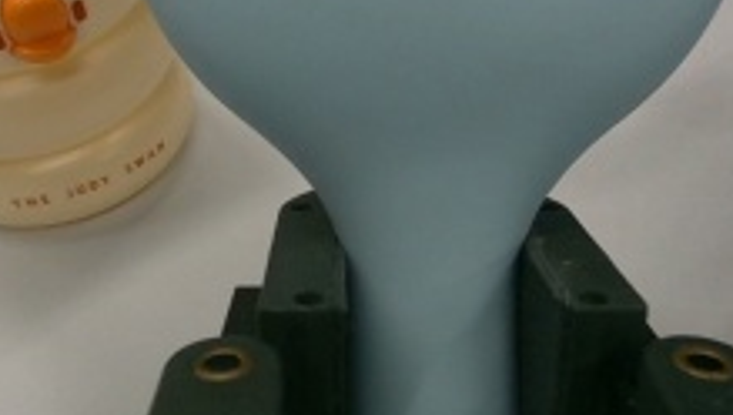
In this photo, does the point at [500, 279] lie less than 6 centimetres from the point the shot was taken from? (Y/N) N
Measure the straight-line distance from the point at [128, 329] to the point at [466, 229]. I need it in cm. Around 17.3 centimetres
Between the point at [1, 68] and the point at [493, 302], how far is it (cm)? Around 16.8 centimetres
